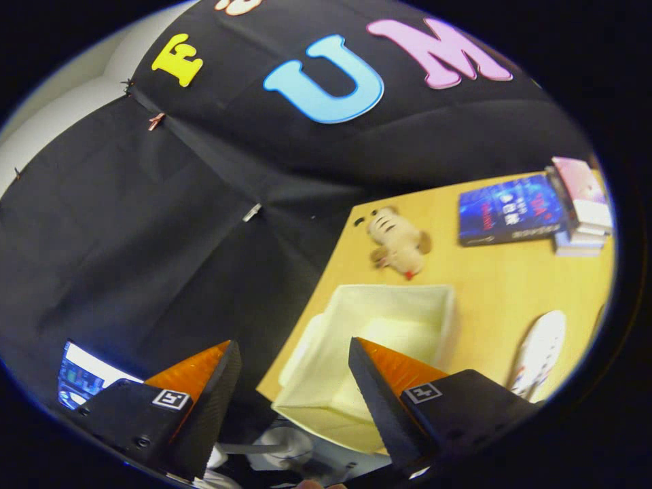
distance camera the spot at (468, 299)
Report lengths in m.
0.369 metres.
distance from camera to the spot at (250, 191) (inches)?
39.4 inches.
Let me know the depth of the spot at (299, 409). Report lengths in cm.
28.0 centimetres.
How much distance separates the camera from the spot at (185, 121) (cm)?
78.6 centimetres.
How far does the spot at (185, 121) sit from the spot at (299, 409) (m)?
1.328 metres.
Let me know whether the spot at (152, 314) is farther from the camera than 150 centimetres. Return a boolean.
False
